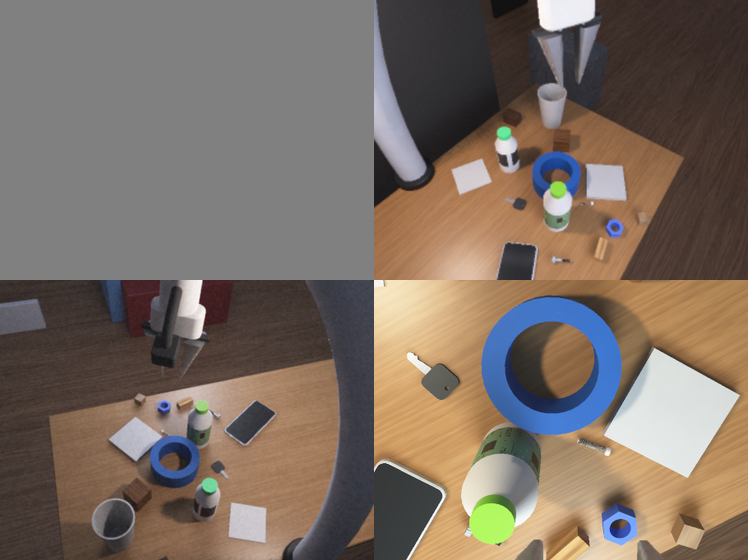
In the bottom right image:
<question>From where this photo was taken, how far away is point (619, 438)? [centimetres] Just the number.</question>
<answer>42.9</answer>
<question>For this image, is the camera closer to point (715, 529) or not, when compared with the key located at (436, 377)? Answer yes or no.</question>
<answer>No.</answer>
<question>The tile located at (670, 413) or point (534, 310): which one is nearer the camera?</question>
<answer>point (534, 310)</answer>
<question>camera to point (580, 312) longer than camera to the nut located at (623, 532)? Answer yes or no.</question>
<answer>No.</answer>
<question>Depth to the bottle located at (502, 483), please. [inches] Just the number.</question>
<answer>13.0</answer>
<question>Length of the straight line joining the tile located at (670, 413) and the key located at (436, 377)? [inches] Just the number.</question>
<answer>8.5</answer>
